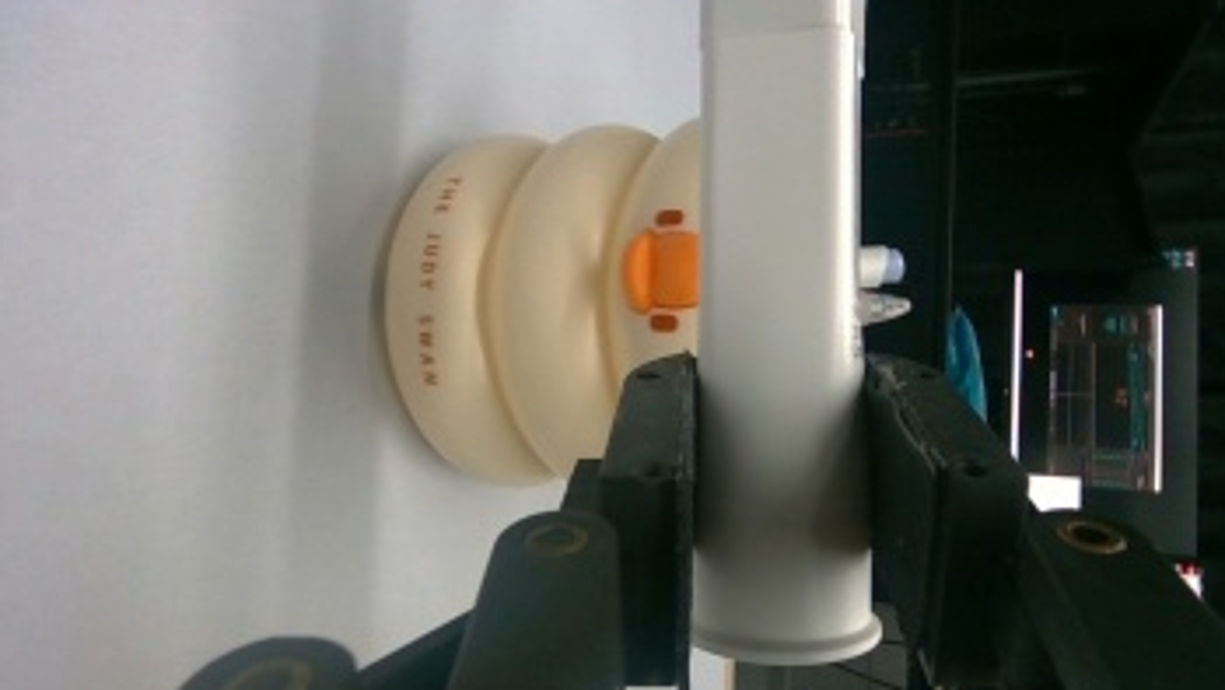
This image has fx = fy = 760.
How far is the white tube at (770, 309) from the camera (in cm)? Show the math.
Real span ≈ 1.7 cm
Edge pixels: (701, 309), (852, 309)
Apparent span = 852 - 701 = 151 px
Depth = focal length · real span / apparent span = 760 · 1.7 / 151 = 8.6 cm
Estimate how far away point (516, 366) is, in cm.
17.6
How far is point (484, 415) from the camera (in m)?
0.187
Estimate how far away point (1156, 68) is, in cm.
161.2
